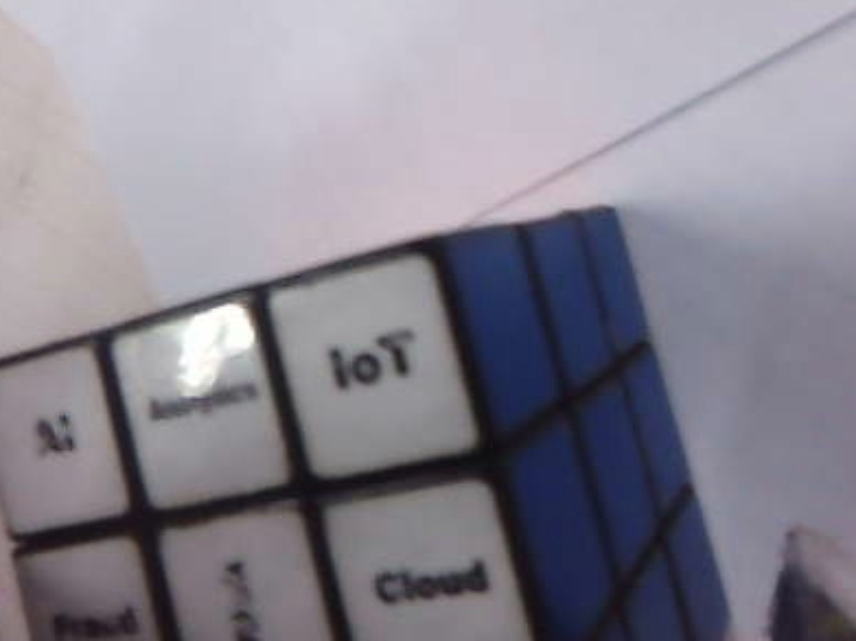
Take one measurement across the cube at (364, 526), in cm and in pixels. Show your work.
Real size ≈ 7.8 cm
Edge pixels: (25, 606), (682, 452)
Apparent size = √((682 - 25)² + (606 - 452)²) = 675 px
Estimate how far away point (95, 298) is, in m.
0.175
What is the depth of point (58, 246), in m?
0.178
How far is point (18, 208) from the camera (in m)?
0.182
